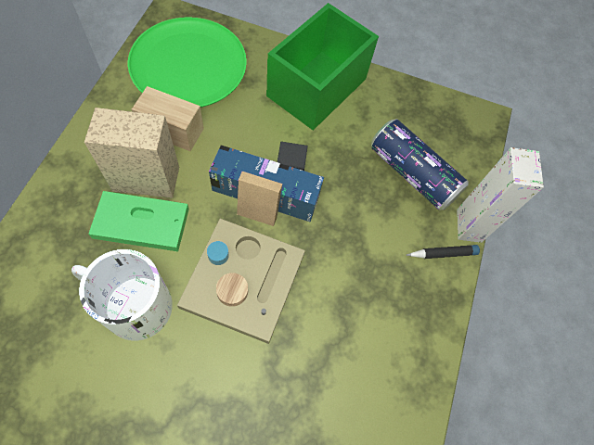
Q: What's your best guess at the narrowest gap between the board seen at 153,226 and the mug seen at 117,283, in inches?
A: 1.5
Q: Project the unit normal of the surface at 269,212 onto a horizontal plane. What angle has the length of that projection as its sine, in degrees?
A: 80
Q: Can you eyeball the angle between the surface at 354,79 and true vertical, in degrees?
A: 0
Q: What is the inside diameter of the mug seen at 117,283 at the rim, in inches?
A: 2.8
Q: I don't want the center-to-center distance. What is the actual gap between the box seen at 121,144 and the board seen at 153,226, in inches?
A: 0.3
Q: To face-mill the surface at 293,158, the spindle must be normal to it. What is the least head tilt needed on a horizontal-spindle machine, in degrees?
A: 90
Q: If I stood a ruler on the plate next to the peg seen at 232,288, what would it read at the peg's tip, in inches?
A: 0.5
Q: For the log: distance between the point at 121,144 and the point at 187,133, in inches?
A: 4.5
